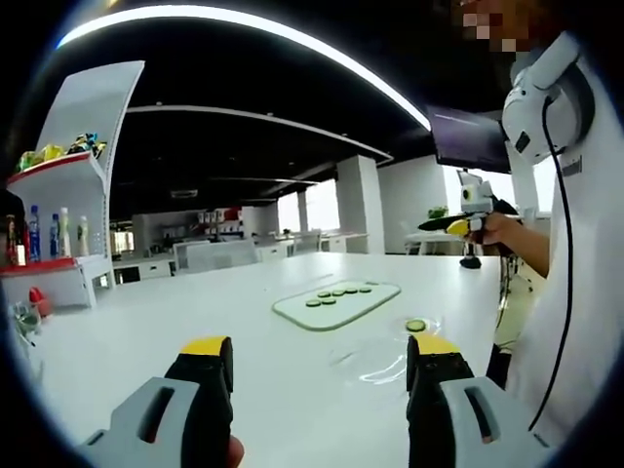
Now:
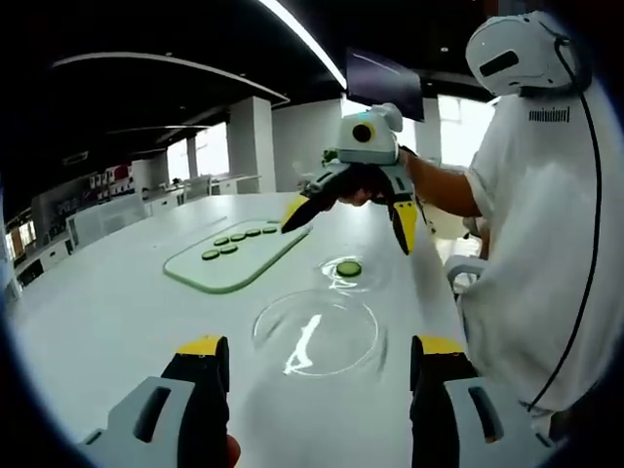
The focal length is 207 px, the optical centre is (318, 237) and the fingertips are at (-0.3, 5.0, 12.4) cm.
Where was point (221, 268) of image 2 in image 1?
[321, 314]
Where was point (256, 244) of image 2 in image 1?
[352, 299]
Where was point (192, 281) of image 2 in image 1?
[296, 320]
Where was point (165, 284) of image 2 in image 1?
[272, 319]
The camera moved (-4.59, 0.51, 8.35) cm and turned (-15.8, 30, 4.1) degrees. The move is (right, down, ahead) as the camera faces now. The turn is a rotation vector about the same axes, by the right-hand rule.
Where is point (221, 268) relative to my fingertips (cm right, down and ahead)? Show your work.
In image 1: (321, 314)
Lens distortion: too large to triangulate
Estimated depth ≈ 27.9 cm
Right of the camera ≈ -14.3 cm
Down from the camera ≈ 4.6 cm
Offset = (right, down, depth) − fingertips = (-14.3, 4.6, 27.9) − (-0.3, 5.0, 12.4) = (-14.0, -0.4, 15.5) cm
Between the fingers? no
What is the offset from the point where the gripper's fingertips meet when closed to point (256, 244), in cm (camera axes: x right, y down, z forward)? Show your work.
In image 1: (352, 299)
Lens distortion: too large to triangulate
Estimated depth ≈ 36.5 cm
Right of the camera ≈ -11.2 cm
Down from the camera ≈ 1.2 cm
Offset = (right, down, depth) − fingertips = (-11.2, 1.2, 36.5) − (-0.3, 5.0, 12.4) = (-10.9, -3.8, 24.1) cm
Between the fingers? no
